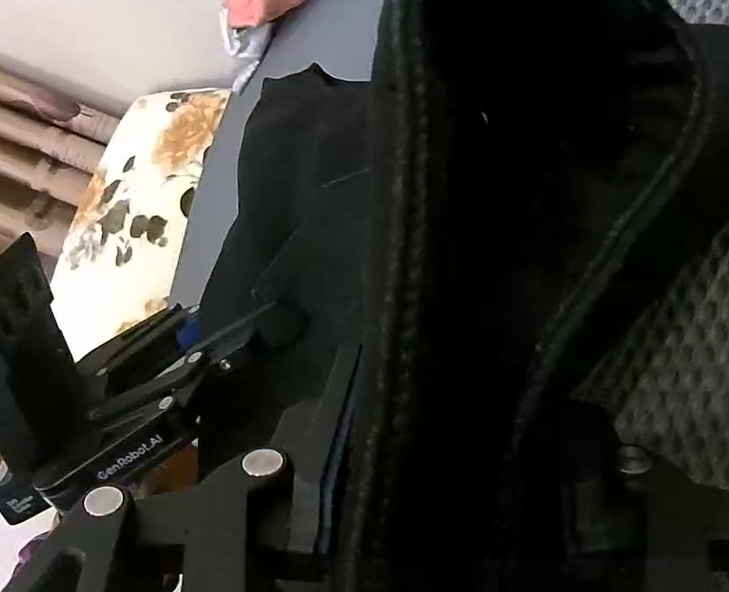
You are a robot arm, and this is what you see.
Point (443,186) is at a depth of 75 millimetres.
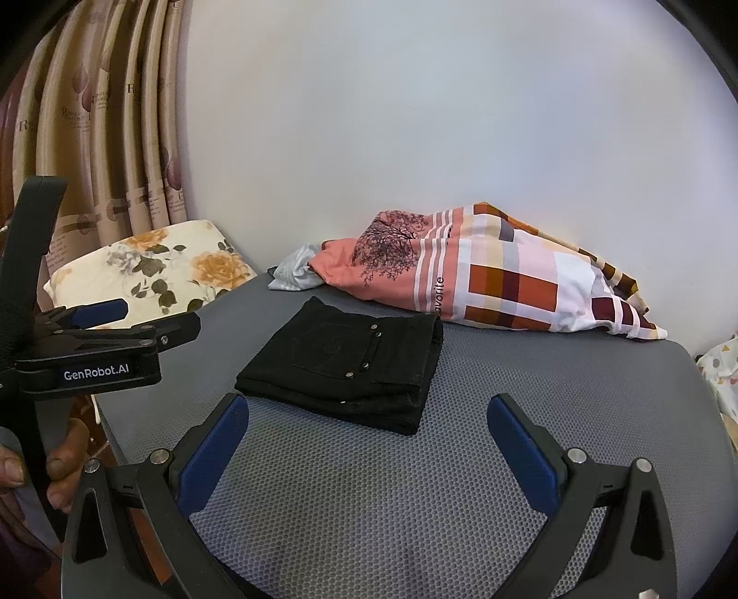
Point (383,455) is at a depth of 282 millimetres.
